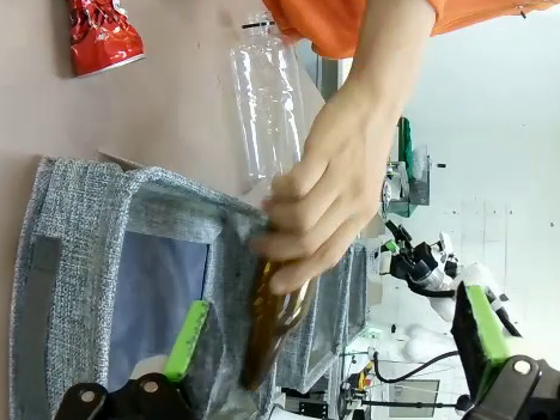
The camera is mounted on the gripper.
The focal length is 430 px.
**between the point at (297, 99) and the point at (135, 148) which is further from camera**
The point at (297, 99)

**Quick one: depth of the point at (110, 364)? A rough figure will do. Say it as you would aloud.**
Three hundred nineteen millimetres

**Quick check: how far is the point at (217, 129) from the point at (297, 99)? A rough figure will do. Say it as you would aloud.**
Three hundred twenty millimetres

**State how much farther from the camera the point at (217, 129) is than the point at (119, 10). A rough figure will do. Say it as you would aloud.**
Two hundred seventeen millimetres

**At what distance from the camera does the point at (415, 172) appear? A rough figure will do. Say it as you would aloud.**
Two thousand seven hundred thirty-five millimetres

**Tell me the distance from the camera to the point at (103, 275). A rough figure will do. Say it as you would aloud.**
Two hundred four millimetres

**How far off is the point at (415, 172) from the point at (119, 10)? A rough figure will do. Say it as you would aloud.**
Two thousand six hundred sixty-one millimetres

